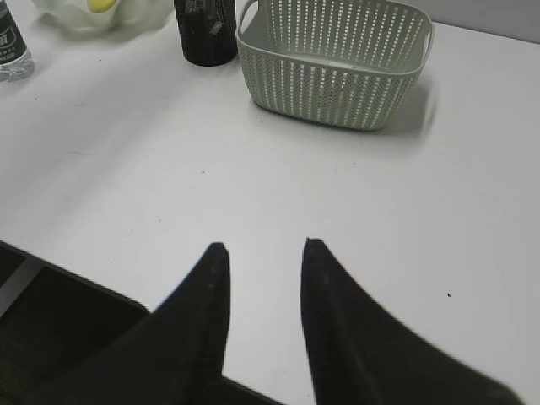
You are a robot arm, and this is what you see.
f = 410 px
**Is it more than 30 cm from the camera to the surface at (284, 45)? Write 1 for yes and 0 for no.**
1

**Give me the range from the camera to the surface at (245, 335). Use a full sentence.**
By my estimate, the surface at (245, 335) is 33.4 cm from the camera.

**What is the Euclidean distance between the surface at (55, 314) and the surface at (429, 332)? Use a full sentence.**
The distance from the surface at (55, 314) to the surface at (429, 332) is 97.5 cm.

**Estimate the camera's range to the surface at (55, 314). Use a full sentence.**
The distance from the camera to the surface at (55, 314) comes out to 102.7 cm.

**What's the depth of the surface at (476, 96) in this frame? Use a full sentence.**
The surface at (476, 96) has a depth from the camera of 52.0 cm.

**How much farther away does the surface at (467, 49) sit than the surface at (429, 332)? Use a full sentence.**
Relative to the camera, the surface at (467, 49) is deeper than the surface at (429, 332) by 24.6 cm.

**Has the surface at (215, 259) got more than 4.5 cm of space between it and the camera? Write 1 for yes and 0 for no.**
1

